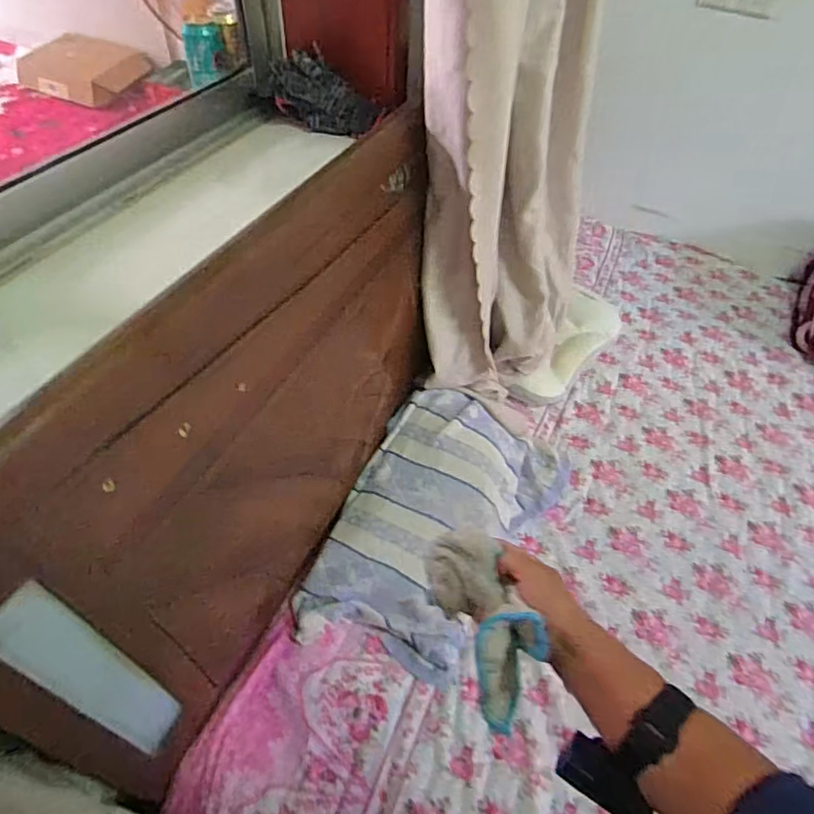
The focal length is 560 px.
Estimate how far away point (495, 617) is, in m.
0.44
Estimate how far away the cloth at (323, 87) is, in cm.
98.4
